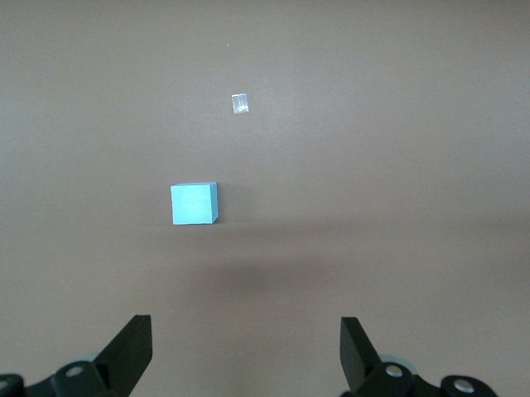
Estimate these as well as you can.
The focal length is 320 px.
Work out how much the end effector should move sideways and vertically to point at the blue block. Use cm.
Left: 10 cm / up: 4 cm
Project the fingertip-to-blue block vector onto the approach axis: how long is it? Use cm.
32 cm
